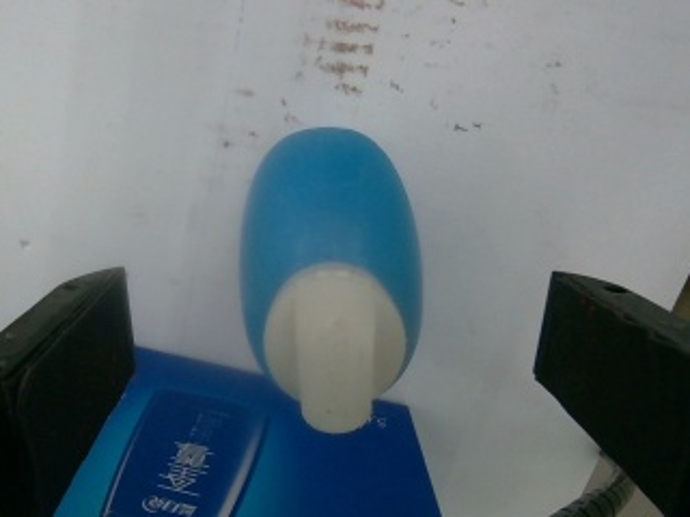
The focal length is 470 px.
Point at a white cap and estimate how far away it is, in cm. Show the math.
Position in the image: (337, 352)
Endpoints: (280, 387), (390, 301)
Size in the image = sqrt((390 - 280)**2 + (387 - 301)**2) = 140 px
Real size ~ 3.2 cm
Distance from the camera = focal length * real size / size in the image = 470 * 3.2 / 140 = 10.7 cm
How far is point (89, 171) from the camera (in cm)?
29.2
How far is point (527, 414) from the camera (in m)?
0.317
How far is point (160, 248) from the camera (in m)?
0.302
